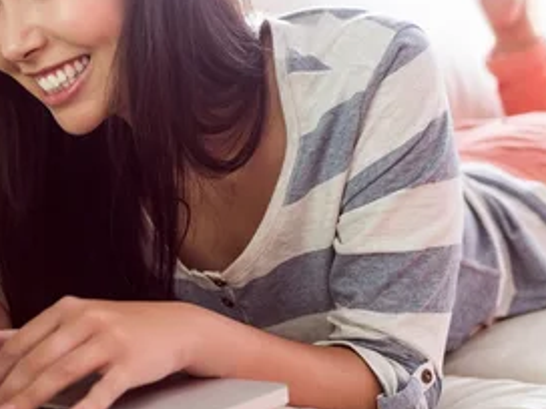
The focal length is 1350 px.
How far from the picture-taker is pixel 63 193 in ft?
4.11

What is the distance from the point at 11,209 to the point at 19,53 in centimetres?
21

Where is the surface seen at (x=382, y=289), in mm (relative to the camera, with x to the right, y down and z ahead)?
(88, 69, 1110)

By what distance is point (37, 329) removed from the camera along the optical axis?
85 centimetres

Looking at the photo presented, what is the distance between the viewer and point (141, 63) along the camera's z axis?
3.57 feet

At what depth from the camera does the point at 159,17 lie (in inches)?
42.5

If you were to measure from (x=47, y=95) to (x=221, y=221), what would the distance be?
9.0 inches

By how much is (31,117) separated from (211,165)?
0.19m

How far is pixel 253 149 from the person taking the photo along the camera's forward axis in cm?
119

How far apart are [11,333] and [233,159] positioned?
0.26m

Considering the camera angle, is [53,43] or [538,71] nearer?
[53,43]

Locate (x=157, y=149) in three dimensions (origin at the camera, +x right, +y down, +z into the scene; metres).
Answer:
(-0.10, -0.05, 1.15)

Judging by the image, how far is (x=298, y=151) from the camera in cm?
115

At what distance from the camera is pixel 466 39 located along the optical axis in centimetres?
229

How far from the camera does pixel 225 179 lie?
1223mm

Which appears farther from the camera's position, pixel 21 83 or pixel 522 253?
pixel 522 253

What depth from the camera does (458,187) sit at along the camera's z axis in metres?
1.18

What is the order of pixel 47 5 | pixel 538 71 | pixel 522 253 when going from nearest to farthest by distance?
pixel 47 5
pixel 522 253
pixel 538 71

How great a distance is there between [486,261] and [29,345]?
76 cm

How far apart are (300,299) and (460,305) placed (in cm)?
30

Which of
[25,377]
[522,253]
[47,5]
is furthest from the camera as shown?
[522,253]

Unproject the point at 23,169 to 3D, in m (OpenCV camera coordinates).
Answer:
(-0.23, -0.03, 1.22)

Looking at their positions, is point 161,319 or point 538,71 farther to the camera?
point 538,71
